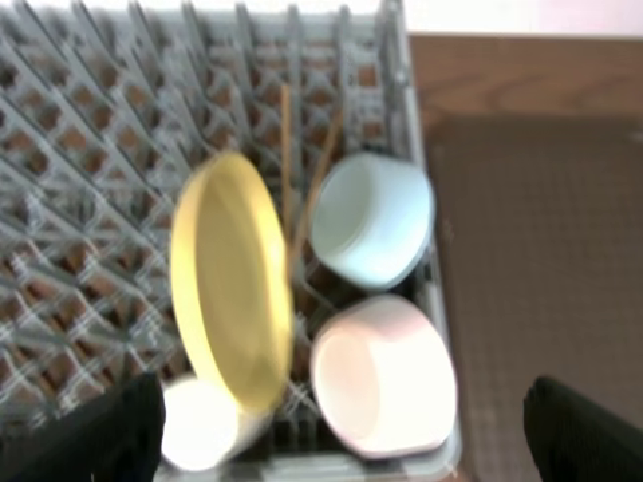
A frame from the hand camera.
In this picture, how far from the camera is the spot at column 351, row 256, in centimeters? around 34.0 cm
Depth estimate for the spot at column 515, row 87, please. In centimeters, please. around 52.6 cm
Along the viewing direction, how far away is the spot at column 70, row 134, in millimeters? around 475 mm
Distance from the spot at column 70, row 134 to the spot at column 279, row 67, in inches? around 9.3 in
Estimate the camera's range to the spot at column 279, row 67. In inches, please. around 19.9 in
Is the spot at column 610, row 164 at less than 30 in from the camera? yep
